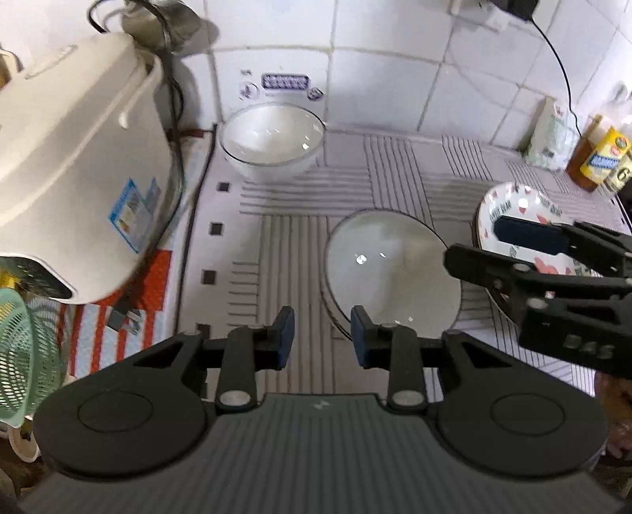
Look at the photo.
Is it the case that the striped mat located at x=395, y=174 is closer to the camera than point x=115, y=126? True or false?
False.
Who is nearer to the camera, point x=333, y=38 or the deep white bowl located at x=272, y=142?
point x=333, y=38
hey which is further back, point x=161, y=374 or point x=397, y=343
point x=397, y=343
